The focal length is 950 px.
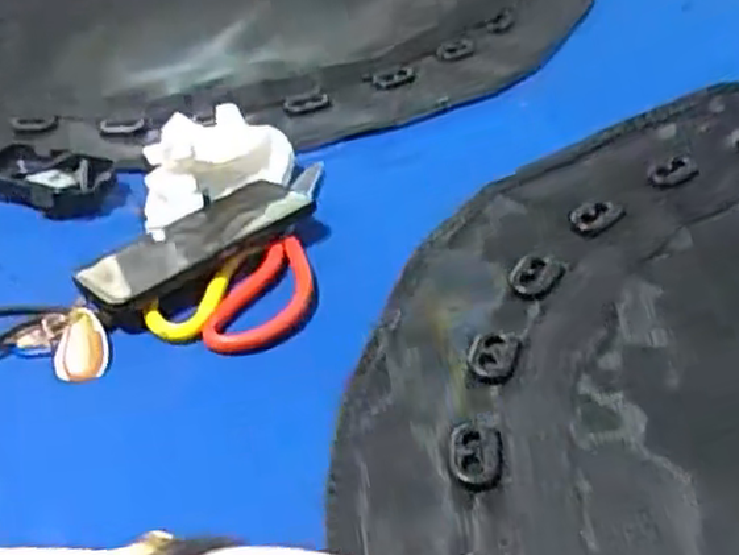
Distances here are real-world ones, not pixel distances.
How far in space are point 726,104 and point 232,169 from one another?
1.364 feet

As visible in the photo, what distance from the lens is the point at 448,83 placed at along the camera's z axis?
2.856 ft

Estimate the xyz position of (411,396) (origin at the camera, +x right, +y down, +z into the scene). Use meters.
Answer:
(0.024, 0.068, 0.550)

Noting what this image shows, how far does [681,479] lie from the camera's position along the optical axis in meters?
0.49

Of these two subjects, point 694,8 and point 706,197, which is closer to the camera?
point 706,197

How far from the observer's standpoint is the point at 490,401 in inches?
21.34

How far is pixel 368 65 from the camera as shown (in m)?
0.88

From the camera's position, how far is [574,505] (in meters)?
0.49

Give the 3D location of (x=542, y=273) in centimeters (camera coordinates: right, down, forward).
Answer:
(11.3, -0.3, 62.9)

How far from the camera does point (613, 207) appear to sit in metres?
0.69

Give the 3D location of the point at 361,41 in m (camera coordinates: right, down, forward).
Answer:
(-0.008, -0.231, 0.921)

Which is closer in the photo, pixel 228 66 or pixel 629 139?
pixel 629 139

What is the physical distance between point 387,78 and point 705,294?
38.2 cm

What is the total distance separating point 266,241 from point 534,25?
44.0cm

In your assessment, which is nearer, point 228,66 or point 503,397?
point 503,397

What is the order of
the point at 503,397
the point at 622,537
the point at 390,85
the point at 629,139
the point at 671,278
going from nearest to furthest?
the point at 622,537 → the point at 503,397 → the point at 671,278 → the point at 629,139 → the point at 390,85

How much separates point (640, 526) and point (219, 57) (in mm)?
609

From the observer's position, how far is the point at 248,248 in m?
0.64

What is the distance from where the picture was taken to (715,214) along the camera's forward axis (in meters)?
0.68

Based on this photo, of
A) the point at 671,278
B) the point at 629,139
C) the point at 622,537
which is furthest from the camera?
the point at 629,139

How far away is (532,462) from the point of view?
1.667 feet

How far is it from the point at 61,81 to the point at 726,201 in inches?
22.73

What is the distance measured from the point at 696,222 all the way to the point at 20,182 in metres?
0.51
